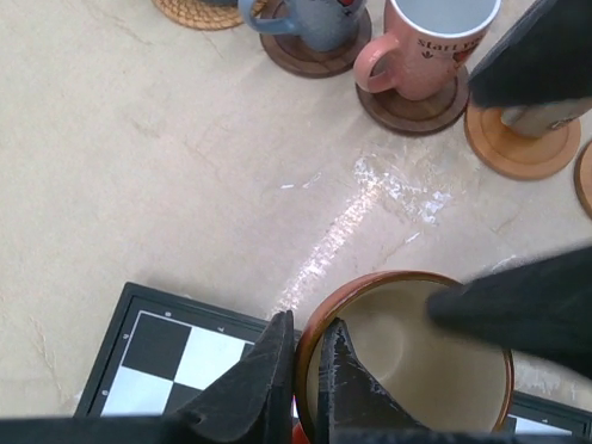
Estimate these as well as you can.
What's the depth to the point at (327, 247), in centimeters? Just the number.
33.3
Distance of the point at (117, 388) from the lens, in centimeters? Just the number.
29.2
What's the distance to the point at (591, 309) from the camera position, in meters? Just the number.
0.059
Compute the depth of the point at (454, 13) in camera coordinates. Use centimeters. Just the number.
32.3
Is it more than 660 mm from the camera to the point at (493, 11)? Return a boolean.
False
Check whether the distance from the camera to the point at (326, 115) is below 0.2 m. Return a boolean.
False
